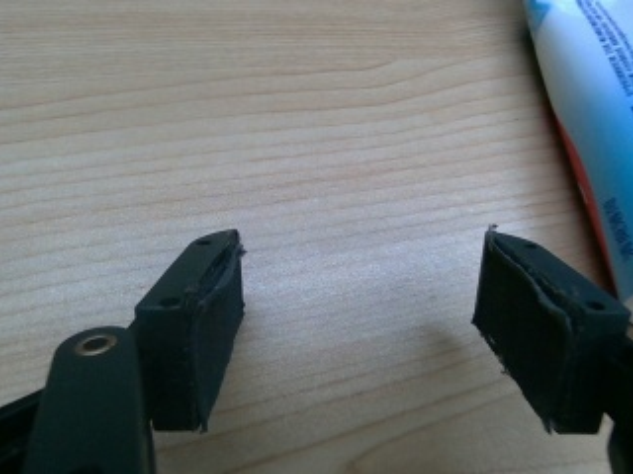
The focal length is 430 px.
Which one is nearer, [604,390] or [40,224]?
[604,390]

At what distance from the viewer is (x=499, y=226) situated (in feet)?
0.429

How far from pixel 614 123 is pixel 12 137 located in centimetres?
17.6

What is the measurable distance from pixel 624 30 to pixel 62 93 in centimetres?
18.2

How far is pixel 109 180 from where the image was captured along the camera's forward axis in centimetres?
12.6

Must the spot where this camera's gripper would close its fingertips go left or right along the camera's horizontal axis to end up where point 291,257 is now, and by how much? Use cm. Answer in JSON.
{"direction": "left", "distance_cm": 1.8}

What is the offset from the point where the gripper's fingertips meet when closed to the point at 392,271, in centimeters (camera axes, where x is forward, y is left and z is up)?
(0.8, -1.1, -0.2)

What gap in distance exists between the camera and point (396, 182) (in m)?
0.136

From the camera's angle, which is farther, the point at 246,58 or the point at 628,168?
the point at 246,58

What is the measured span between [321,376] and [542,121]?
122mm

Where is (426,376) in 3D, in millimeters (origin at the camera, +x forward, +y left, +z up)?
(108, -28, -35)

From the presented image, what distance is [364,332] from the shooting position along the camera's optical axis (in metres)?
0.112

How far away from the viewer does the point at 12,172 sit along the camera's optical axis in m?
0.124

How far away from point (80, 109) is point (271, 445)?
117 mm

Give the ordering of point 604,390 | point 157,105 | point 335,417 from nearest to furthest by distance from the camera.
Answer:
point 604,390, point 335,417, point 157,105

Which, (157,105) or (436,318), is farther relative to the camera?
(157,105)

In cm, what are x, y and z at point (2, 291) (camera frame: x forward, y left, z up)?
(10.9, 7.9, -1.4)

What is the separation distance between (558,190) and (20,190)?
165 millimetres

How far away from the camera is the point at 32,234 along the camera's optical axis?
0.382ft

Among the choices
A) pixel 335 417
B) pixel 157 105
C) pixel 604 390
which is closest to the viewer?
pixel 604 390

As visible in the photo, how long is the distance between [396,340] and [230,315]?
0.048 metres

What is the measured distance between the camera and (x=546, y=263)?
80 mm

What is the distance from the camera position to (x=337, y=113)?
147mm

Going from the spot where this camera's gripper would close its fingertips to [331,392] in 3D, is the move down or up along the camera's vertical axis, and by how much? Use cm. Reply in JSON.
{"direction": "down", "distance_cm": 3.0}

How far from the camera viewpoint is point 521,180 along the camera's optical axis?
0.140 m

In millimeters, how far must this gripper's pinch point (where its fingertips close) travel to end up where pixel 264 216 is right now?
32

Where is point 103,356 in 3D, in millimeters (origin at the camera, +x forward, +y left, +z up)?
(62, 31, -17)
